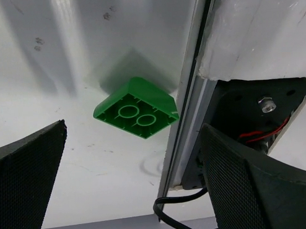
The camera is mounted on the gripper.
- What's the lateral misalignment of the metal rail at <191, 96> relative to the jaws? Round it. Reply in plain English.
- The left/right displacement of the metal rail at <191, 96> relative to the tool tip is 0.04 meters right.
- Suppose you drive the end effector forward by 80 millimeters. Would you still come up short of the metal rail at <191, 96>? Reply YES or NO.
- NO
